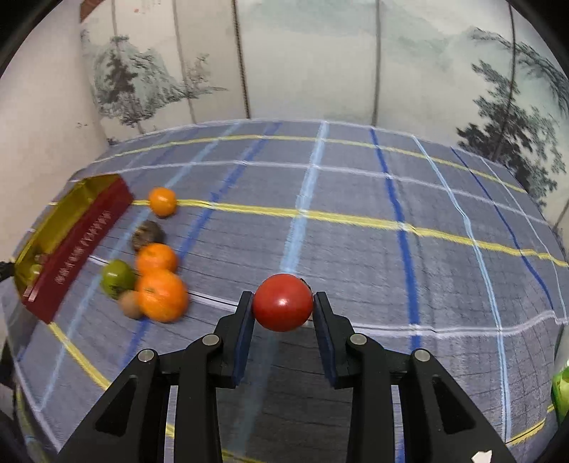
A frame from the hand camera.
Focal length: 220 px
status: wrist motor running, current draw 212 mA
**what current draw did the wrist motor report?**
212 mA

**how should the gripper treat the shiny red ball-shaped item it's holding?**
Hold it with light, steady pressure so it doesn't get squashed or slip out.

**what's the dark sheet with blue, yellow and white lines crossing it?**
It's a checked cloth covering the table.

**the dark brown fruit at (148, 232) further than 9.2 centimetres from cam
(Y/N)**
Y

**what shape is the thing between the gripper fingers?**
It's round, like a ball.

